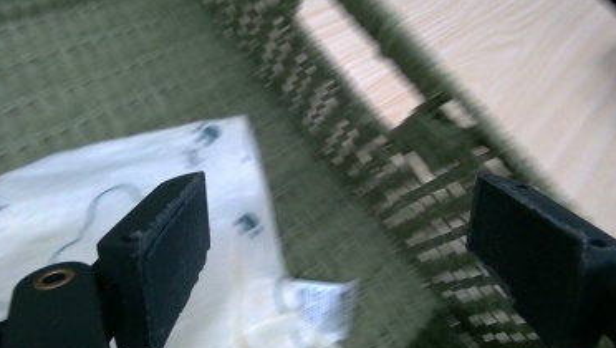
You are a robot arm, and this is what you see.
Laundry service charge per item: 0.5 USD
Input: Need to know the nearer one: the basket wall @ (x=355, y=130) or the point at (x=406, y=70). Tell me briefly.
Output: The point at (x=406, y=70) is nearer.
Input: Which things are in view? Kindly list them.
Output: Green woven basket, white patterned fabric, black gripper fingers, light wood-like surface
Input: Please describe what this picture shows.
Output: A black two-fingered gripper is positioned over a dark green woven basket holding a white piece of fabric with bluish markings, with a light wood-like surface visible outside the basket.
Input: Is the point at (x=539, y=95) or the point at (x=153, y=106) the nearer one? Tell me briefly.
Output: The point at (x=153, y=106) is nearer.
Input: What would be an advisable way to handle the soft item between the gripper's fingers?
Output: Pinch a fold of the white fabric gently and lift it slowly so that it does not snag on the woven sides.
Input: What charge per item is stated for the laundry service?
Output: 0.5 USD
